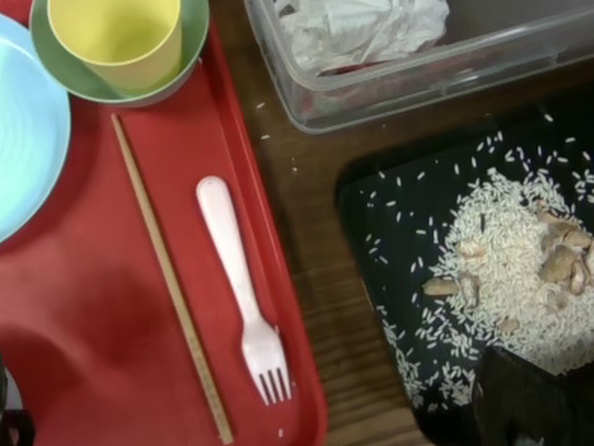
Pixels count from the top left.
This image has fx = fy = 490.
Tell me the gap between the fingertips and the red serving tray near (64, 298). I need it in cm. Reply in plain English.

The straight-line distance between the gripper tips and the red serving tray is 27.7 centimetres.

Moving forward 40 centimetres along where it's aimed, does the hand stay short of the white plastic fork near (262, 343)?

no

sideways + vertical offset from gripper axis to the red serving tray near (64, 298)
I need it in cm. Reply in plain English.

The in-plane displacement from the gripper axis to the red serving tray near (64, 298) amounts to 12.2 centimetres to the left and 13.9 centimetres down.

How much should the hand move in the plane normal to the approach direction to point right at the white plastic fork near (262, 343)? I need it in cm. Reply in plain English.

The alignment correction needed for the white plastic fork near (262, 343) in the end effector's frame is 1.4 centimetres to the right and 15.4 centimetres down.

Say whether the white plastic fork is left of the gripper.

no

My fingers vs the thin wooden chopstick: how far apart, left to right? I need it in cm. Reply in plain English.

Centering the tool tip on the thin wooden chopstick calls for a sideways translation of 4.3 centimetres to the left.

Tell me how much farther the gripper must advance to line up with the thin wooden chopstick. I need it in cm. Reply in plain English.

Moving straight along its axis, the tool tip reaches the level of the thin wooden chopstick after 20.1 centimetres.

